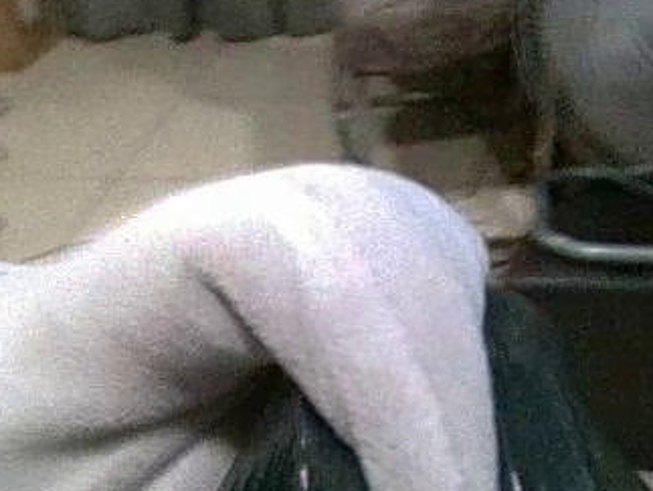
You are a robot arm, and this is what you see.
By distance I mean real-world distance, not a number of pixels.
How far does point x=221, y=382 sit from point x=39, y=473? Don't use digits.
Three centimetres.
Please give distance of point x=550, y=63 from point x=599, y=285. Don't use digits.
Twenty-five centimetres.
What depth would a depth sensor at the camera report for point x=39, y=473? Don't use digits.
Ten centimetres.
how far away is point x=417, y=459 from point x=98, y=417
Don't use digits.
Four centimetres.
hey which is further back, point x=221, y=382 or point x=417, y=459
Point x=221, y=382.
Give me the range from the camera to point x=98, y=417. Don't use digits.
Nine centimetres.
